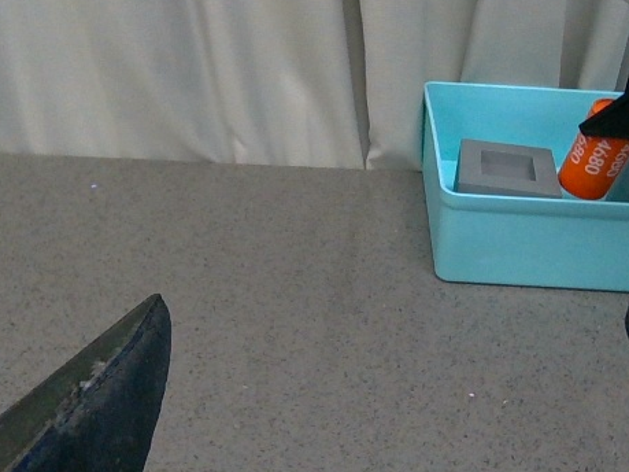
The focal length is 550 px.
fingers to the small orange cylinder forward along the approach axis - 361 millimeters
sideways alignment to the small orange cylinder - 218 millimeters to the right
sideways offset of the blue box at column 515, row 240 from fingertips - 140 millimeters to the right
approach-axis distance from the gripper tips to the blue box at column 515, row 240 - 310 millimeters
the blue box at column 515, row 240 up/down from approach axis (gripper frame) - 191 millimeters down
